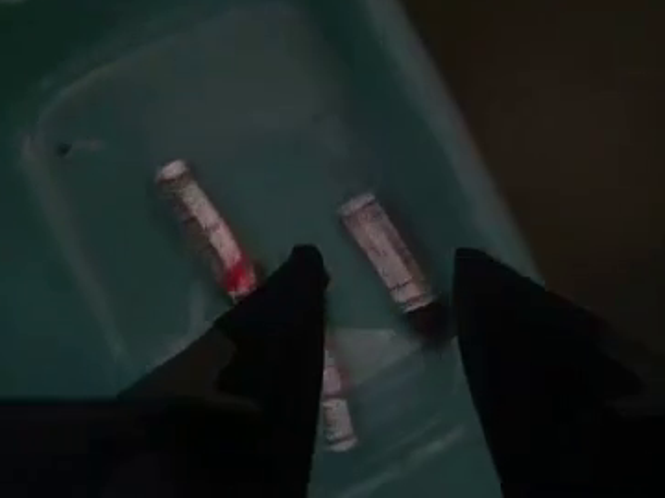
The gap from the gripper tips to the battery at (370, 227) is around 4.0 cm.
